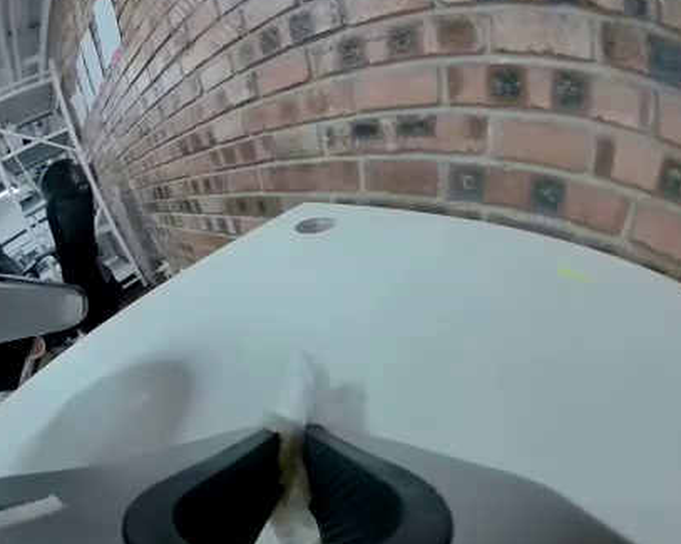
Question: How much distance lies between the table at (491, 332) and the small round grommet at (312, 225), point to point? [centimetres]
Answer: 26.3 centimetres

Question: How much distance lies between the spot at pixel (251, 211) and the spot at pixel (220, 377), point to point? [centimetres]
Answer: 49.8 centimetres

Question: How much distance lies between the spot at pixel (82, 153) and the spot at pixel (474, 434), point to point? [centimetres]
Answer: 242.5 centimetres

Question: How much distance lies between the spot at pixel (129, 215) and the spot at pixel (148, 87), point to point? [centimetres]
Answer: 97.6 centimetres

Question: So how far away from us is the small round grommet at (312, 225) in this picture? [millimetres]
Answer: 357 millimetres

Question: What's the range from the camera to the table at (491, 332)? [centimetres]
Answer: 16.8 centimetres

